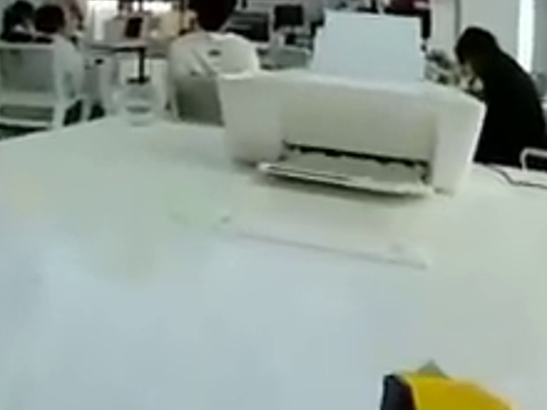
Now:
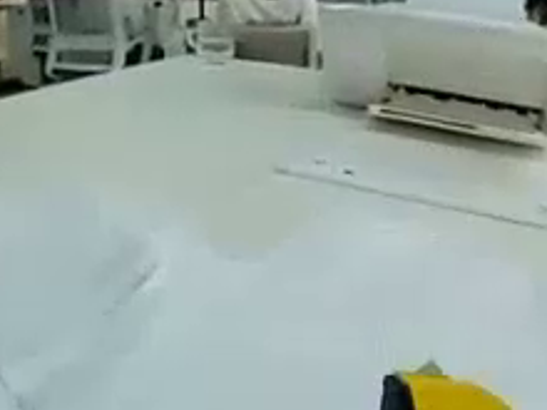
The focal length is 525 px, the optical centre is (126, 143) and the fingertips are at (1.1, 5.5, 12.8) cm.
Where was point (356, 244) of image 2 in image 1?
[248, 284]
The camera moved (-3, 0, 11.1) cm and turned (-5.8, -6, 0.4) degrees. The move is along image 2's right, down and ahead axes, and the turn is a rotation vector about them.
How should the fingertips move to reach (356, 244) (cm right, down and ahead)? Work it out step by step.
In image 1: (248, 284)
Lens distortion: too large to triangulate
Depth ≈ 32.4 cm
Right of the camera ≈ 15.5 cm
Down from the camera ≈ 6.8 cm
Offset = (right, down, depth) - fingertips = (15.5, 6.8, 32.4) - (1.1, 5.5, 12.8) = (14.4, 1.3, 19.6) cm
Is that point where the fingertips would close? no
